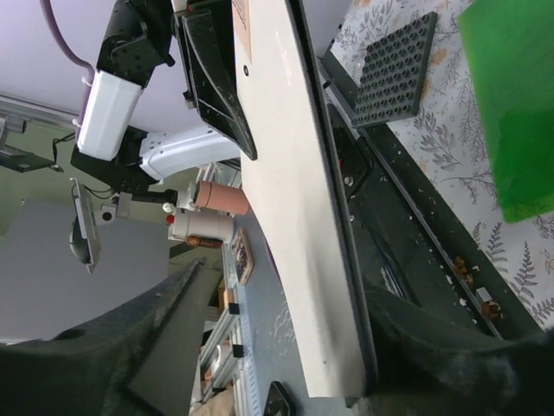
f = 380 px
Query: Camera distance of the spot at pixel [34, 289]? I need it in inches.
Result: 85.0 in
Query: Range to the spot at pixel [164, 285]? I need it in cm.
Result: 10.2 cm
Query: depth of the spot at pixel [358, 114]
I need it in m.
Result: 0.555 m
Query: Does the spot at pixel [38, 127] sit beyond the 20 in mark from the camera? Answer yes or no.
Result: yes
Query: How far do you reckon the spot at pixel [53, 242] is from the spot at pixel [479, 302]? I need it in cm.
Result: 261.3 cm
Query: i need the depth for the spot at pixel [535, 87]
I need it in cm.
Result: 32.4 cm
